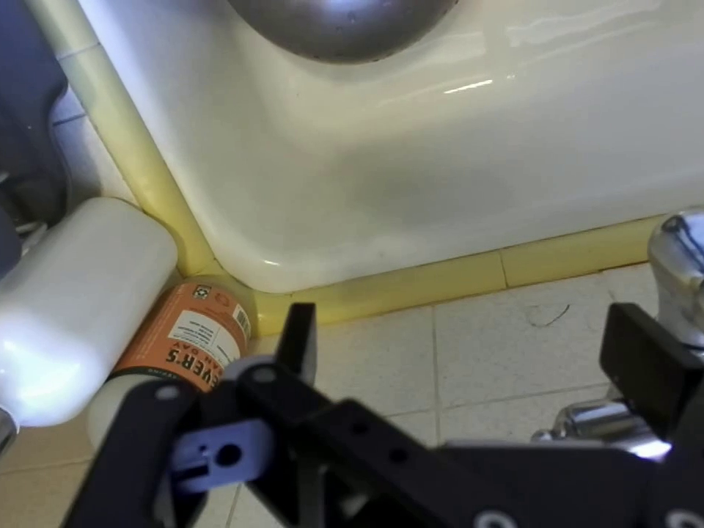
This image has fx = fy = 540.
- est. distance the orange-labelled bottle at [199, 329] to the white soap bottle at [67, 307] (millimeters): 77
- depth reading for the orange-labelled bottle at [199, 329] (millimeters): 321
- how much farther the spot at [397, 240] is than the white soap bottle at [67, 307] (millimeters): 115
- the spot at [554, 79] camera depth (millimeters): 438
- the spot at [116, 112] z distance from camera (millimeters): 323
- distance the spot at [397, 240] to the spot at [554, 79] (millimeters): 199
